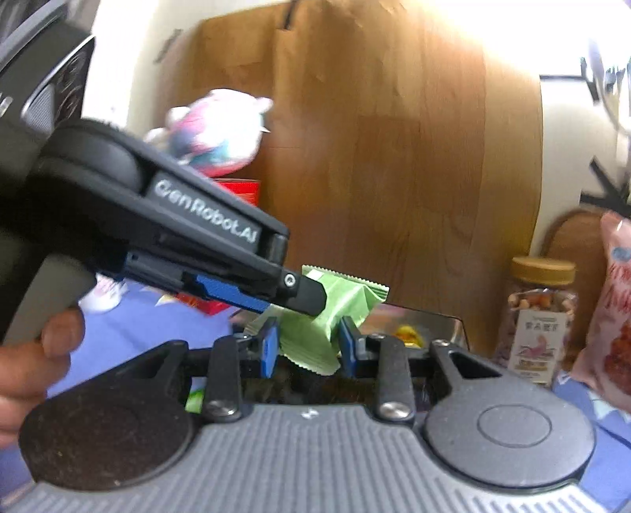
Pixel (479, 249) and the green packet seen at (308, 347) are 311 mm apart.
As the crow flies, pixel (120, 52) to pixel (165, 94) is 264 mm.
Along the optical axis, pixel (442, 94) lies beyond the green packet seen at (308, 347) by 174 mm.
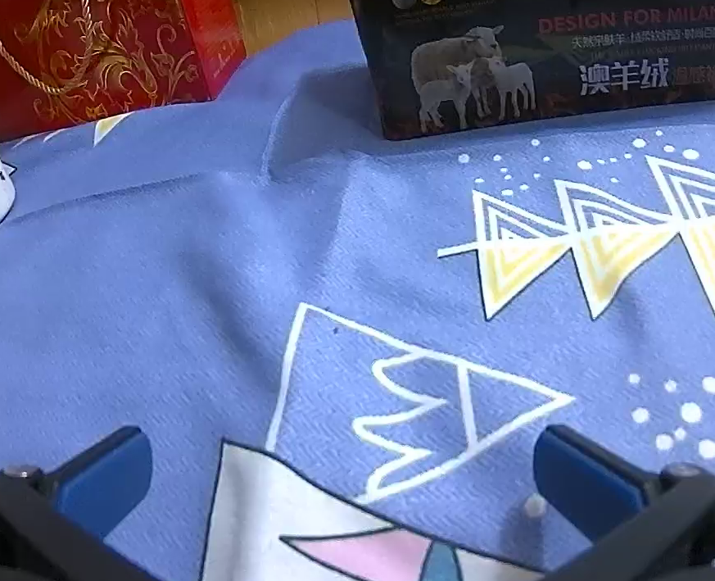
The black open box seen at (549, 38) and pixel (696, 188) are 99 mm apart.
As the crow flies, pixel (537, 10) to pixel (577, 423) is 190 mm.
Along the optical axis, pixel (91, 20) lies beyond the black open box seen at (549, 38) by 109 mm.
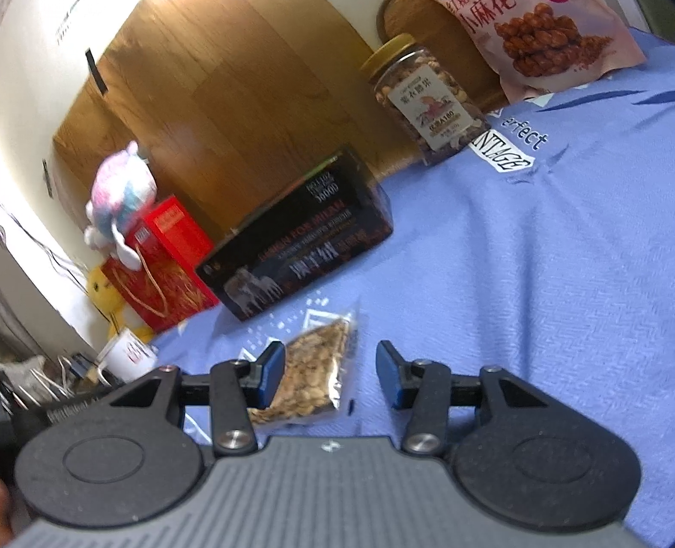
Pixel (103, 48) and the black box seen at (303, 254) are 593 mm apart.
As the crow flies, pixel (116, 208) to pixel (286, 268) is 328 mm.
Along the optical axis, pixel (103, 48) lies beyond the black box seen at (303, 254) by 69 mm.
